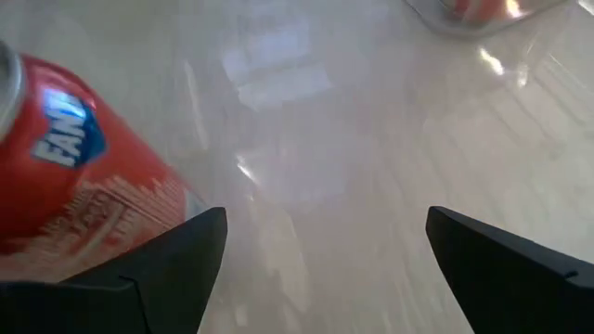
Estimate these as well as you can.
The gripper needs to line up with the can at pixel x=64, y=159; what side-to-side move does that take in cm? Reply in plain English. Answer: The left/right displacement of the can at pixel x=64, y=159 relative to the tool tip is 7.5 centimeters to the left.
How much do I need to move up or down, in my own frame, to center the gripper on the can at pixel x=64, y=159 in cm? Reply in plain English. Answer: The up/down offset of the can at pixel x=64, y=159 from the tool axis, in the gripper frame, is 2.9 centimeters up.
